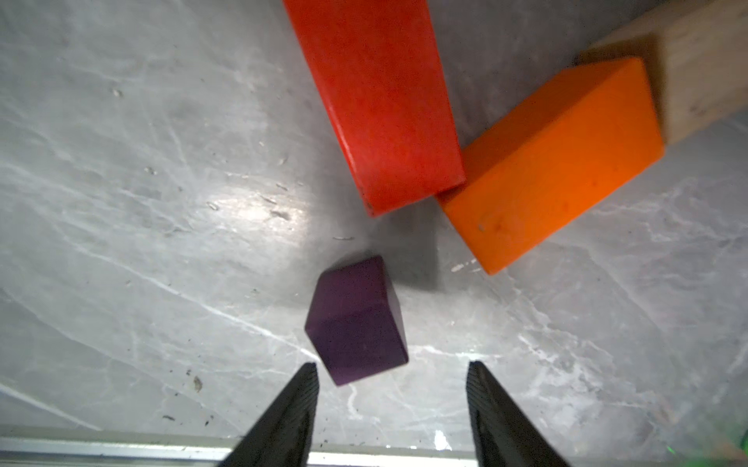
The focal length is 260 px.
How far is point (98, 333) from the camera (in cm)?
11.4
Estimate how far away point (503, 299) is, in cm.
12.7
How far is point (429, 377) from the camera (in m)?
0.143
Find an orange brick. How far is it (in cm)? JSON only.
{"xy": [554, 162], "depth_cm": 7.6}
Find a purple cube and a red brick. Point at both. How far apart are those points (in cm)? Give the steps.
Purple cube: at (355, 323), depth: about 8.6 cm
Red brick: at (380, 102), depth: about 6.3 cm
Difference in the image plane: about 5.8 cm
Depth difference = 8.6 - 6.3 = 2.3 cm
Straight-line distance = sqrt(difference in the image plane^2 + depth difference^2) = sqrt(5.8^2 + 2.3^2) = 6.2 cm
